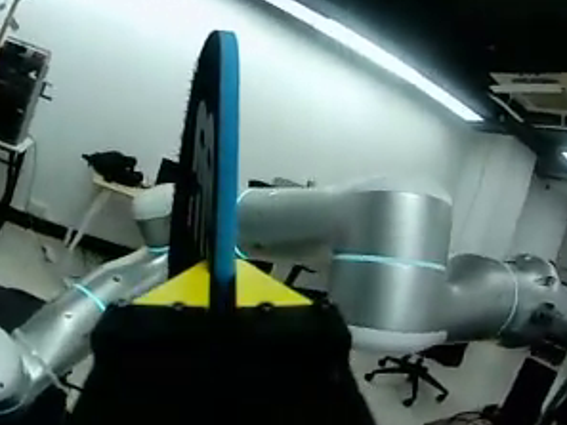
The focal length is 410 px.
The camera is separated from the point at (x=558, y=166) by 4.92 m.
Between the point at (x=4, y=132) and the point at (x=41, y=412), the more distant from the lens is the point at (x=4, y=132).
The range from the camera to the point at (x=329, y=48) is 3.52 m.
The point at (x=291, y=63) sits 3.39 m from the camera.
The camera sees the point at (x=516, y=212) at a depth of 4.89 m.
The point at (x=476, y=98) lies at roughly 4.10 m from the camera.
